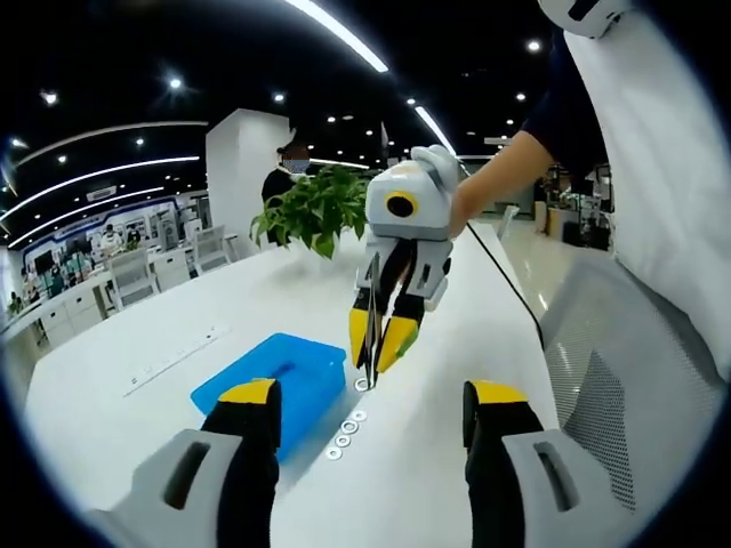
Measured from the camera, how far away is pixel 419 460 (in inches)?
6.76

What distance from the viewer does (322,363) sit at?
0.295 metres

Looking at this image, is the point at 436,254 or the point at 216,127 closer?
the point at 436,254

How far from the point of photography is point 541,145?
9.04 inches

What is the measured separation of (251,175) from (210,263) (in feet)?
4.352

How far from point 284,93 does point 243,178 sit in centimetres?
147.3

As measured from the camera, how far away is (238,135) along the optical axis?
2509 millimetres

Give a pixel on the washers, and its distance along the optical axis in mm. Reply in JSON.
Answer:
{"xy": [347, 429], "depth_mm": 217}

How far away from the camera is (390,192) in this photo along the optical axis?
186mm

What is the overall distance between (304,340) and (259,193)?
3.284m

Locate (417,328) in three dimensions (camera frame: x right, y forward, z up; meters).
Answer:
(0.037, 0.184, -0.042)

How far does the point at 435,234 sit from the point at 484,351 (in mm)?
217

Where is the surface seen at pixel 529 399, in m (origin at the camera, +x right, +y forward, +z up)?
(0.188, 0.212, -0.147)

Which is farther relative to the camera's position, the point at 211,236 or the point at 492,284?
the point at 211,236

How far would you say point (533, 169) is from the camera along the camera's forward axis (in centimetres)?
24.8

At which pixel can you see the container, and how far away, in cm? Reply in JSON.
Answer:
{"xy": [274, 371], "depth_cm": 30.4}

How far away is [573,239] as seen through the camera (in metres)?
3.728

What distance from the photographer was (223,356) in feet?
1.128

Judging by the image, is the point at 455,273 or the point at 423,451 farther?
the point at 455,273
